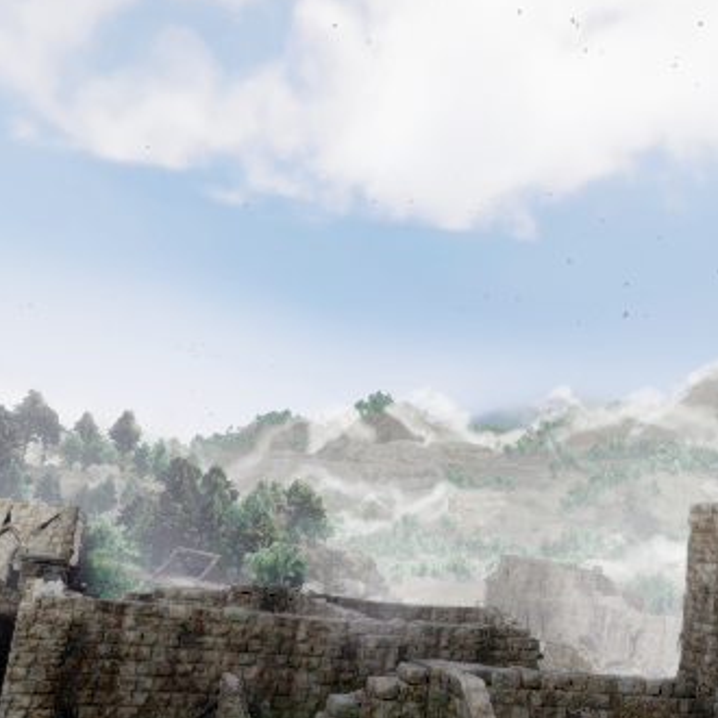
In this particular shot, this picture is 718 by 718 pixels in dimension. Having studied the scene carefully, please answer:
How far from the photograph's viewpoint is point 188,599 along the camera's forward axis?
28.5 m

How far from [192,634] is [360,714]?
223 inches

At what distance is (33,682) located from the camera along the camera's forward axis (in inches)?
689

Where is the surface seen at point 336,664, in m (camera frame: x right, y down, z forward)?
(-0.72, 9.70, 20.60)

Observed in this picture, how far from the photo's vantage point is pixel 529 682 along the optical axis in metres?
18.3

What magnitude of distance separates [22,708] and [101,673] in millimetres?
1980

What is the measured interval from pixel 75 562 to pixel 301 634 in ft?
103

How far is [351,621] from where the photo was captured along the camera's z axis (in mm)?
20926

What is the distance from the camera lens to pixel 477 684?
16.4 m

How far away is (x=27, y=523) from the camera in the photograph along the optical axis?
35.8m

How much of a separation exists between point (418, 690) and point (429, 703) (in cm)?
45

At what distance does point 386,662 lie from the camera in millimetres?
20809

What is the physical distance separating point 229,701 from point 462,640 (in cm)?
954

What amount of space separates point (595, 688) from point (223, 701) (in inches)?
434

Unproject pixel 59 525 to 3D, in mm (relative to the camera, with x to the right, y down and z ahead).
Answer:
(-15331, 8923, 36229)

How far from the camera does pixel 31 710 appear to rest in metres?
17.3

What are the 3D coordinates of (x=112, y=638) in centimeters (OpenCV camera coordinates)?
(-679, 782, 1864)

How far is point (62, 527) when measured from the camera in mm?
36260
